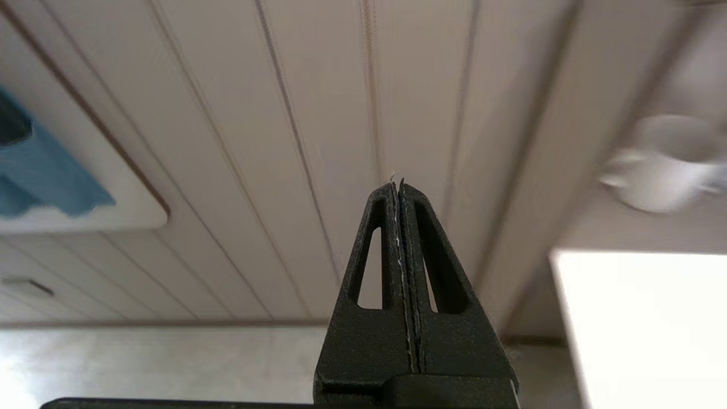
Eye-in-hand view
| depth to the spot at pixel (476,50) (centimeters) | 47.7 |
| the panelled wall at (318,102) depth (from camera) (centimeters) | 54.5 |
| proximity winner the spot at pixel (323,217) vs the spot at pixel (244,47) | spot at pixel (244,47) |
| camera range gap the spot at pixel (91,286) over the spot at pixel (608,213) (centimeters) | 52.9 |
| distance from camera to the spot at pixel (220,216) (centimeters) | 76.7 |
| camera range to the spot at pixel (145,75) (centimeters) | 51.1 |
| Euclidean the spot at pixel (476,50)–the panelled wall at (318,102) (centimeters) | 22.7 |
